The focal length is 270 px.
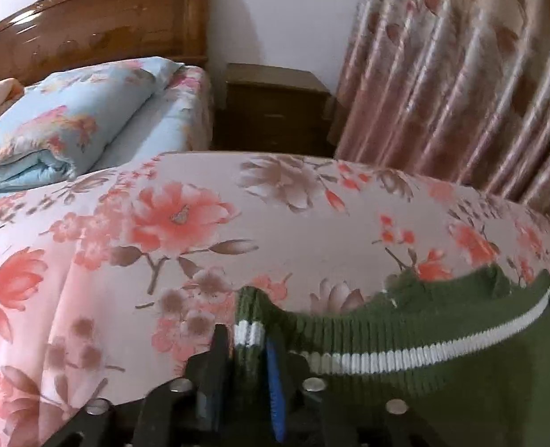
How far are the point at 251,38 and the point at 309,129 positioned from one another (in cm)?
61.1

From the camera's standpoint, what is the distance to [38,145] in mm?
386

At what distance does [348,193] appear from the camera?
24.5 cm

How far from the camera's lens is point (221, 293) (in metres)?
0.156

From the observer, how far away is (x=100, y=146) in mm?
538

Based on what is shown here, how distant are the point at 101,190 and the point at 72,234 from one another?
5.1 centimetres

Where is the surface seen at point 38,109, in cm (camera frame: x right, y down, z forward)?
(-62.5, -35.0, 49.2)

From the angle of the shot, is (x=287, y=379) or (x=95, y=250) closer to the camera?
(x=287, y=379)

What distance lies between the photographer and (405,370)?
0.400ft

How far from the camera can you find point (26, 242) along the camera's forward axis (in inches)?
5.65

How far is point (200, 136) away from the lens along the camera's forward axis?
0.852m

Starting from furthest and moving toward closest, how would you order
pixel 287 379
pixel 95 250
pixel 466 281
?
pixel 466 281 → pixel 95 250 → pixel 287 379

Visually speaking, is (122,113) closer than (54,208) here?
No

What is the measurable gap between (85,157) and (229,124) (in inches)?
33.31

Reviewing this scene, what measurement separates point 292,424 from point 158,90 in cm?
106.9

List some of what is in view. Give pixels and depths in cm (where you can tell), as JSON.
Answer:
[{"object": "flowered bed cover", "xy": [184, 225], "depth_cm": 18.7}, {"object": "wooden headboard", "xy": [95, 25]}, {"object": "brown nightstand", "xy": [273, 105], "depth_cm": 119.5}, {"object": "flowered curtain", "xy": [472, 82]}, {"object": "green knit sweater", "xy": [450, 393], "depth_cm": 11.4}]

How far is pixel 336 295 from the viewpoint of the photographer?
0.169 metres

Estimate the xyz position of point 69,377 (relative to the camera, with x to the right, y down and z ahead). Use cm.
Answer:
(-10.9, 7.9, 9.8)
